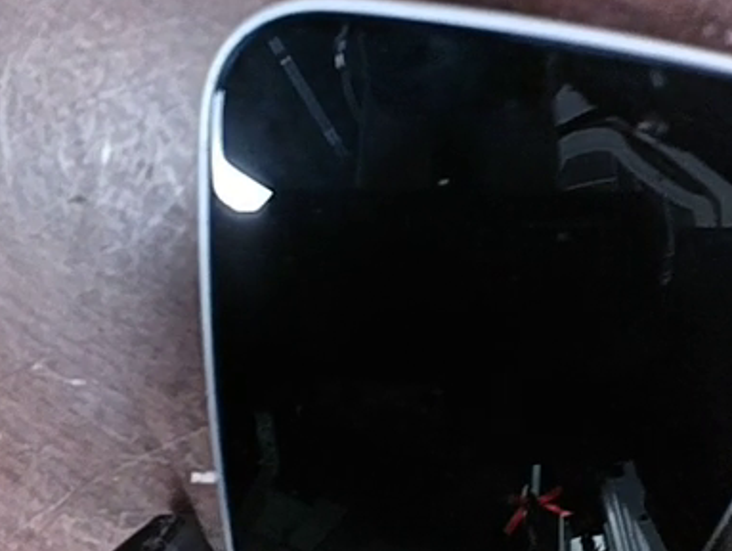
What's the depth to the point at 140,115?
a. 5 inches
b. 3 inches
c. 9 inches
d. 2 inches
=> b.
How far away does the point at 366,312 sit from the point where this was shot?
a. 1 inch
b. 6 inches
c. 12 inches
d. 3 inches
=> d.
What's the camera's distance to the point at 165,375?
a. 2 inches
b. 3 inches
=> b.
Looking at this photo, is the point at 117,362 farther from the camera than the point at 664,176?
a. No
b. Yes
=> b.
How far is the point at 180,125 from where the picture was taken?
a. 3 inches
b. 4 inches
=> a.
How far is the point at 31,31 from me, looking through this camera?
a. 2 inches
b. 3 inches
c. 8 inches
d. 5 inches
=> b.
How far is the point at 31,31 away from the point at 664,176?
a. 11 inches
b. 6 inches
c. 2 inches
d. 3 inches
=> d.
